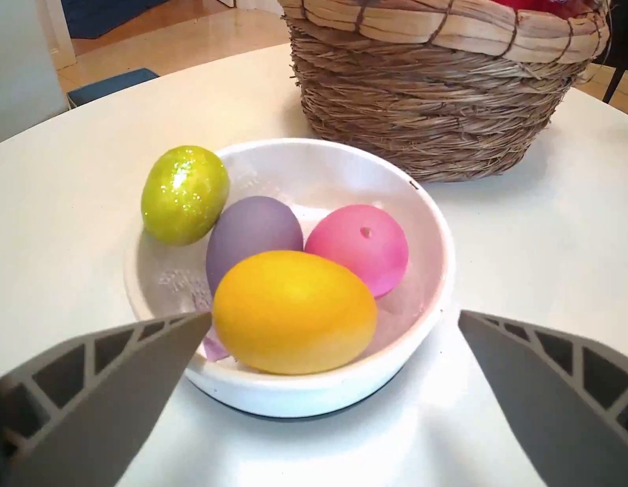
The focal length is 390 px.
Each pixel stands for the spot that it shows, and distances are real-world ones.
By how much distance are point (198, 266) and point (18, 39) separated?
135.4 centimetres

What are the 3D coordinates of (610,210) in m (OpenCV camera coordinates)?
(0.223, -0.022, 0.260)

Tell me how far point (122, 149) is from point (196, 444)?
228 millimetres

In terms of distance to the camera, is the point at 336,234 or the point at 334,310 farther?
the point at 336,234

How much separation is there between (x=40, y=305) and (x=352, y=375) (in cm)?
17.3

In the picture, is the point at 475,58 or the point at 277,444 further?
the point at 475,58

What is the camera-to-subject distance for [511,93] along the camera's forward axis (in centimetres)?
20.9

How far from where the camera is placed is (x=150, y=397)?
0.089 metres

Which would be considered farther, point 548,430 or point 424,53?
point 424,53

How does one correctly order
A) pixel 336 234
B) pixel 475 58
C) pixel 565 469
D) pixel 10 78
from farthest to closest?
pixel 10 78, pixel 475 58, pixel 336 234, pixel 565 469

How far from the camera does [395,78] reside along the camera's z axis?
0.697ft

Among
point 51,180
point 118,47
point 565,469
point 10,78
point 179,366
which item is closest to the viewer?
point 565,469

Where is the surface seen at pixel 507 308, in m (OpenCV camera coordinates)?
(0.105, 0.036, 0.202)

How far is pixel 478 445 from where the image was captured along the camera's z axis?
6.10 inches

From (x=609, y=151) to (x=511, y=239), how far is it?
0.188 m

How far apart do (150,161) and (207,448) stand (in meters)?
0.207

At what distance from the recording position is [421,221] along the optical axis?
7.10 inches

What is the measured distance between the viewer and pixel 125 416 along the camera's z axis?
3.13 inches

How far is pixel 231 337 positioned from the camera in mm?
123

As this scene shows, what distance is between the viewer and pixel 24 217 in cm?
23.7

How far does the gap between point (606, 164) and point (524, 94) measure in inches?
6.26

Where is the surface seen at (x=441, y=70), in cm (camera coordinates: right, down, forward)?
(7.0, -9.5, 19.8)

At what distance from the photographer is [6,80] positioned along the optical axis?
3.415 ft
